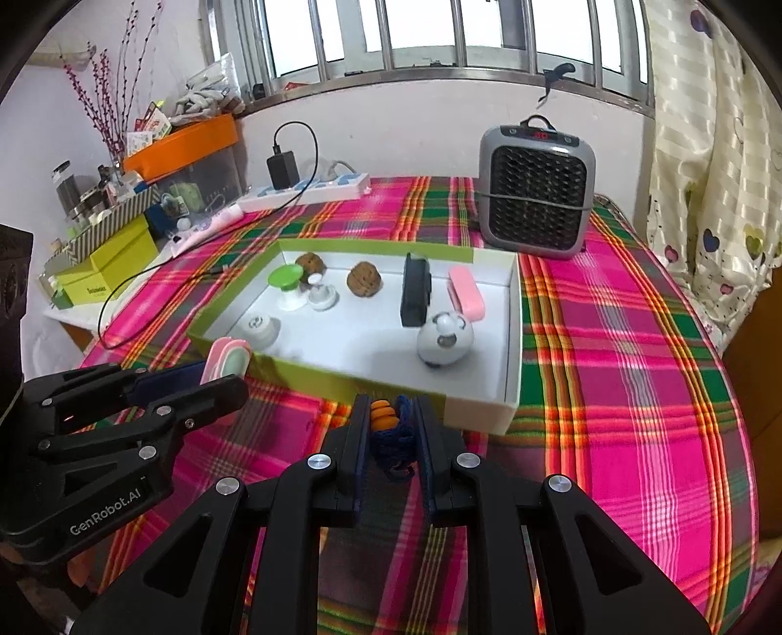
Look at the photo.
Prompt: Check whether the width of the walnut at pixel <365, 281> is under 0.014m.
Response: No

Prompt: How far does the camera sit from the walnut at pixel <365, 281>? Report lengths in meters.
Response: ~0.245m

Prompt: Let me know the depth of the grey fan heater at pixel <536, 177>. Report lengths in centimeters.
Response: ~22.6cm

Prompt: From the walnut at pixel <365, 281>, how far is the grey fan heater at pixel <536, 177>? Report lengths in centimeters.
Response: ~18.4cm

